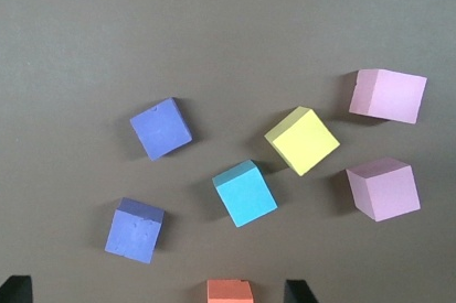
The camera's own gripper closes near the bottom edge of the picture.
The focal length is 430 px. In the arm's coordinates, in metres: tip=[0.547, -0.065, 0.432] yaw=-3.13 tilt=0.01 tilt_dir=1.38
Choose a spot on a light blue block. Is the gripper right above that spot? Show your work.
Light blue block: pixel (242, 187)
Where the gripper would land: (179, 154)
Error right in the picture ≈ 0.081 m
Error up in the picture ≈ -0.036 m
Picture right, in the arm's axes = (cos(yaw), sin(yaw)) = (cos(-3.13), sin(-3.13)) = (-1.000, -0.012)
Picture up, in the arm's axes = (-sin(yaw), cos(yaw)) = (0.012, -1.000)
Move = error right × picture right + error up × picture up = 0.081 × (-1.000, -0.012) + (-0.036) × (0.012, -1.000) = (-0.081, 0.035) m
New position = tip + move = (0.547, -0.065) + (-0.081, 0.035) = (0.466, -0.030) m
Distance to move = √((-0.081)² + 0.035²) = 0.088 m
Lined up (within 0.02 m)? 0.088 ≥ 0.02, so no
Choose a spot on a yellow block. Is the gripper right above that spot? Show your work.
Yellow block: pixel (304, 141)
Where the gripper would land: (179, 154)
Error right in the picture ≈ 0.159 m
Error up in the picture ≈ 0.021 m
Picture right, in the arm's axes = (cos(yaw), sin(yaw)) = (cos(-3.13), sin(-3.13)) = (-1.000, -0.012)
Picture up, in the arm's axes = (-sin(yaw), cos(yaw)) = (0.012, -1.000)
Move = error right × picture right + error up × picture up = 0.159 × (-1.000, -0.012) + 0.021 × (0.012, -1.000) = (-0.159, -0.023) m
New position = tip + move = (0.547, -0.065) + (-0.159, -0.023) = (0.388, -0.088) m
Distance to move = √((-0.159)² + (-0.023)²) = 0.161 m
Lined up (within 0.02 m)? 0.161 ≥ 0.02, so no
